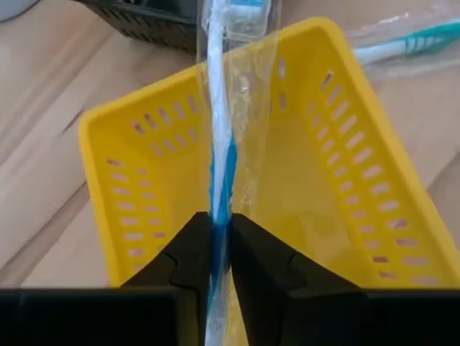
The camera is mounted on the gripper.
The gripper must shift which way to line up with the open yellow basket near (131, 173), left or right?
left
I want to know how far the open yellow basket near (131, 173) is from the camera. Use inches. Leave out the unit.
6.2
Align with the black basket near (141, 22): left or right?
left
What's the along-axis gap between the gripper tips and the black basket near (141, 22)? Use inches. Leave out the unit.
3.8
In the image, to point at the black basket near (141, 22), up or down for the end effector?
up
